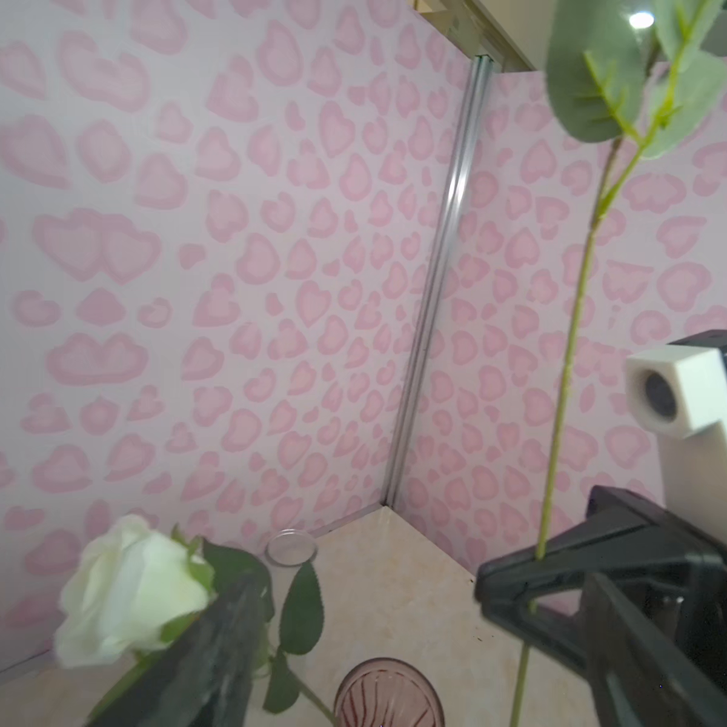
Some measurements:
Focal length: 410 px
Left/right offset of the ribbed pink vase at (388, 695) with respect to the end effector? Give it in inches. Answer: Left: 0.9 inches
Relative to my fingertips, how far to the side is the white rose at (128, 591)? Give it in inches. Answer: Left: 4.7 inches
What's the remaining forward stroke to the white rose at (128, 591)? Give it in inches. Answer: 2.1 inches
What advance is still needed to bring the fingertips level with the ribbed pink vase at (388, 695)? Give it in inches. Answer: 6.0 inches
